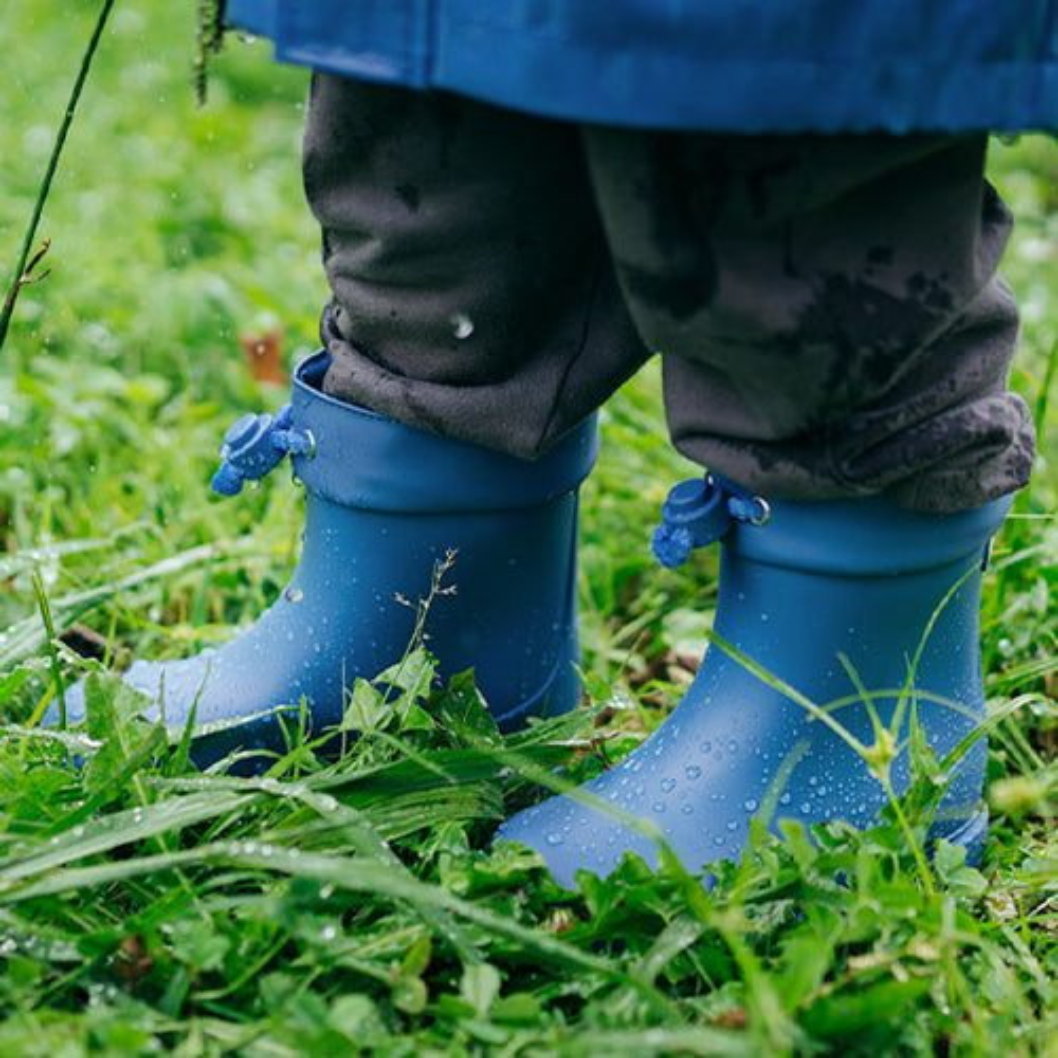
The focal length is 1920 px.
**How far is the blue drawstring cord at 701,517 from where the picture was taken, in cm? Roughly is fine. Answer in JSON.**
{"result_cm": 57}

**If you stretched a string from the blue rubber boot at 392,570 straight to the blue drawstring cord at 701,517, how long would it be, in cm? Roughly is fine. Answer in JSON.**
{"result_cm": 10}

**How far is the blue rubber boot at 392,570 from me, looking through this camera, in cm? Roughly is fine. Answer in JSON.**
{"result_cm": 61}

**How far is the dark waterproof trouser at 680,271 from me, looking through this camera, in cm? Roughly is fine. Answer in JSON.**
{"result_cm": 49}

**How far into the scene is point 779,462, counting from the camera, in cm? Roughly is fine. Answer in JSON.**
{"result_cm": 54}

